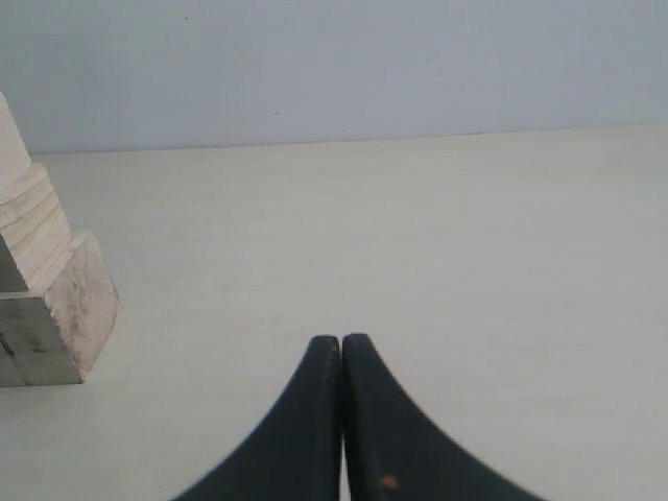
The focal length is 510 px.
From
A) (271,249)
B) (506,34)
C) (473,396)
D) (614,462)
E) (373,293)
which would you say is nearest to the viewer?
(614,462)

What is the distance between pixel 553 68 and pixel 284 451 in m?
0.672

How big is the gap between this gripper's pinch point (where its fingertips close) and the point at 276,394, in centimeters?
23.6

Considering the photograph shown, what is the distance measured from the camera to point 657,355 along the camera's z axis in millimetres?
351

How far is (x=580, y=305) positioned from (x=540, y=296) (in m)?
0.029

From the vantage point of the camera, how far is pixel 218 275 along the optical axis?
45.6 cm

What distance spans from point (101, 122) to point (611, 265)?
2.054ft

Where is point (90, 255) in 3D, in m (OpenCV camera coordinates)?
(-0.177, 0.018, 0.380)

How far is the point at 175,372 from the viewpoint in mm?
362

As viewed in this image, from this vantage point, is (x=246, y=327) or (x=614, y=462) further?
(x=246, y=327)

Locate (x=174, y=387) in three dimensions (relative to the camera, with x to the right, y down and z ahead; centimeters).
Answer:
(-10.7, 10.7, 35.1)

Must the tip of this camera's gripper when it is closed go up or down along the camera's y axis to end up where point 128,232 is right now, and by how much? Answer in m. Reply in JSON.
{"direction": "up", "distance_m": 0.031}

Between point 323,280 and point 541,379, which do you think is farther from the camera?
point 323,280

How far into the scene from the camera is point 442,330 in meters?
0.382

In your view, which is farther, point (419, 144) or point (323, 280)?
point (419, 144)

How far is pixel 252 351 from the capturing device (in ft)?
1.228

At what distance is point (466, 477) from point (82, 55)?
713mm

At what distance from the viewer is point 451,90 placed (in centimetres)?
65.7

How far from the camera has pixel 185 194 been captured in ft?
1.926

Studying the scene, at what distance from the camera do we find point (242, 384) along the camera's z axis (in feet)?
1.145

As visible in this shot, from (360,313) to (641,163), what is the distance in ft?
1.320

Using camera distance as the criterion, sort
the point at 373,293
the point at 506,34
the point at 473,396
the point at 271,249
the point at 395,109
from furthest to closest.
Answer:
the point at 395,109, the point at 506,34, the point at 271,249, the point at 373,293, the point at 473,396

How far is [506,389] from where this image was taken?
333mm

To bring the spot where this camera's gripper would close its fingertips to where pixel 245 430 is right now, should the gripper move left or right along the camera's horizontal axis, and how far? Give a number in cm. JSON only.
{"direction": "left", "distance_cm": 5.5}

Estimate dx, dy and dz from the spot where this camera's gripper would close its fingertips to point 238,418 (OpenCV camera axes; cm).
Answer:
(-6.1, 8.5, 20.7)

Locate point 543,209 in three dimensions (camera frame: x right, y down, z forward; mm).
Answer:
(211, -21, 518)

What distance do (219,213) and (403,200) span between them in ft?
0.644
